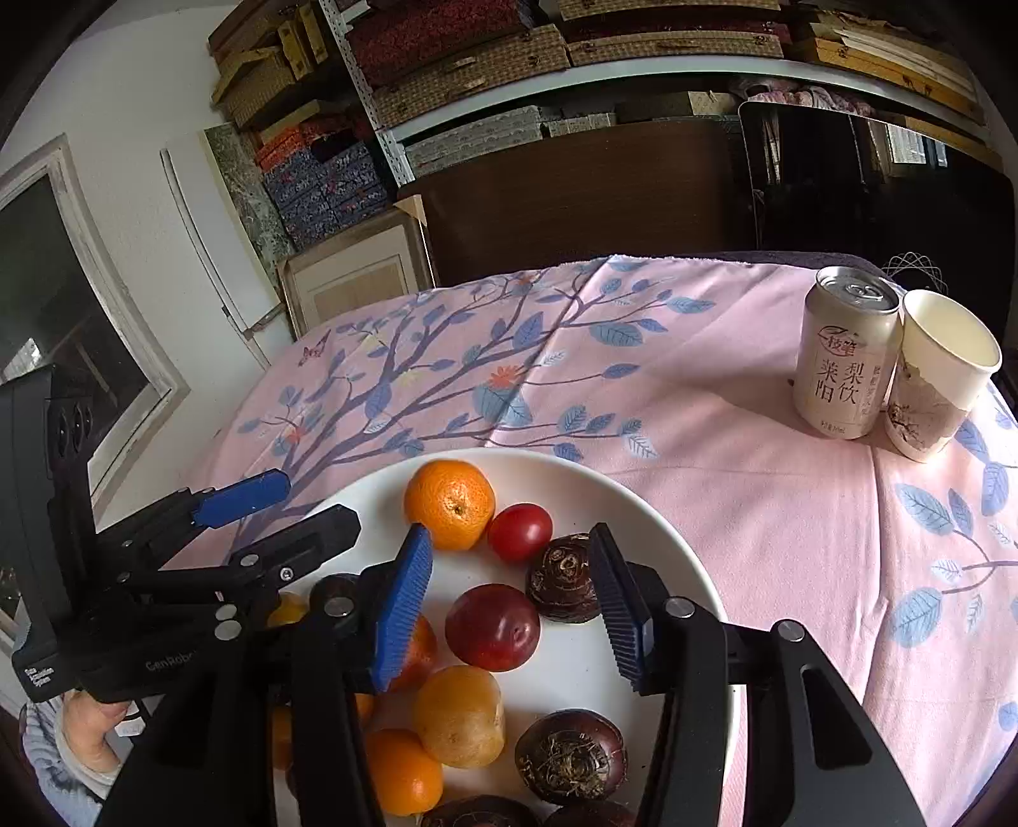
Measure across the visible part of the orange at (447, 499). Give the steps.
Real span: about 4.5 cm
Endpoints: (419, 469), (481, 535)
Apparent span = sqrt((481 - 419)^2 + (535 - 469)^2) = 91 px
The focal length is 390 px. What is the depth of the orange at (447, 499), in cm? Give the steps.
Distance from the camera = focal length * real span / apparent span = 390 * 4.5 / 91 = 19.3 cm
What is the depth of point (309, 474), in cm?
30.4
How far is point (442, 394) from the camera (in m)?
0.327
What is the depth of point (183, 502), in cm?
15.0
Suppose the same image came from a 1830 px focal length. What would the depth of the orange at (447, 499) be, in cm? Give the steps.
Distance from the camera = focal length * real span / apparent span = 1830 * 4.5 / 91 = 90.5 cm
